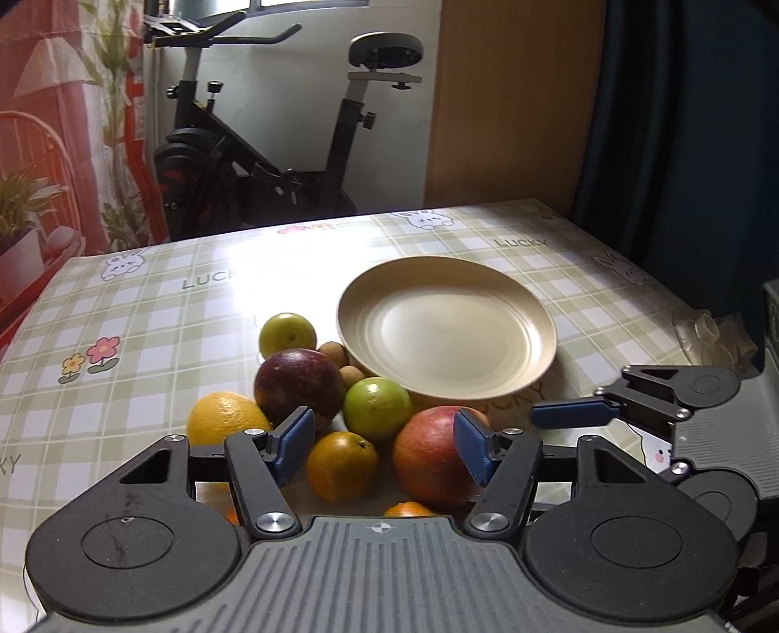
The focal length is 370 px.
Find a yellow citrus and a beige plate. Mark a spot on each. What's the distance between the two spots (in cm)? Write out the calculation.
Yellow citrus: pixel (220, 414), depth ~ 19.2 cm
Beige plate: pixel (450, 328), depth ~ 33.4 cm
Gap across the image ~ 16.4 cm
Depth gap = 33.4 - 19.2 = 14.2 cm
Straight-line distance = sqrt(gap across the image**2 + depth gap**2) = sqrt(16.4**2 + 14.2**2) = 21.7 cm
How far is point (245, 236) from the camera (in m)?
0.481
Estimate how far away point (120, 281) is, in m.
0.386
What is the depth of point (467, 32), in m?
0.489
